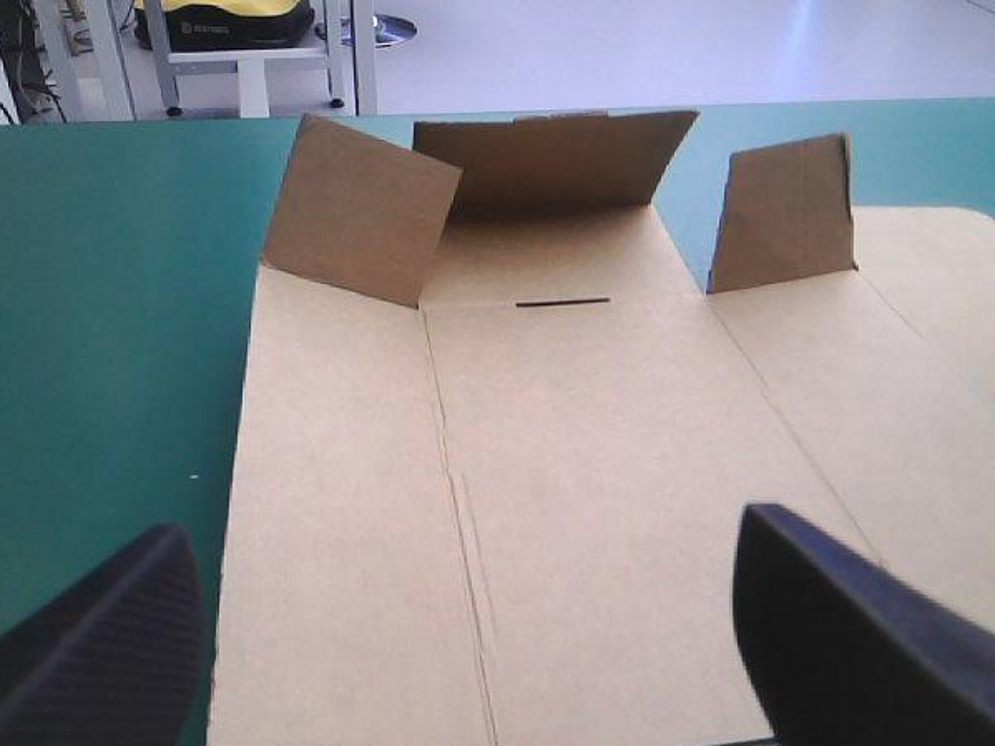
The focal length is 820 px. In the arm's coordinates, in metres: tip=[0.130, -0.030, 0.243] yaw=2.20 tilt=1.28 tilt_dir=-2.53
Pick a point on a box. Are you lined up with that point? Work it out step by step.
Box: at (563, 382)
Spot straight below the gripper: below the picture
Offset right in the picture: about 0.068 m
Offset up in the picture: about 0.273 m
Picture right, in the arm's axes = (cos(yaw), sin(yaw)) = (cos(2.20), sin(2.20)) = (-0.589, 0.808)
Picture up, in the arm's axes = (-sin(yaw), cos(yaw)) = (-0.808, -0.589)
Move = offset right * picture right + offset up * picture up = 0.068 * (-0.589, 0.808) + 0.273 * (-0.808, -0.589) = (-0.261, -0.106) m
Goal = tip + move = (0.130, -0.030) + (-0.261, -0.106) = (-0.131, -0.136) m
Distance to move = sqrt((-0.261)^2 + (-0.106)^2) = 0.282 m
Lined up (within 0.02 m)? 0.282 >= 0.02, so no
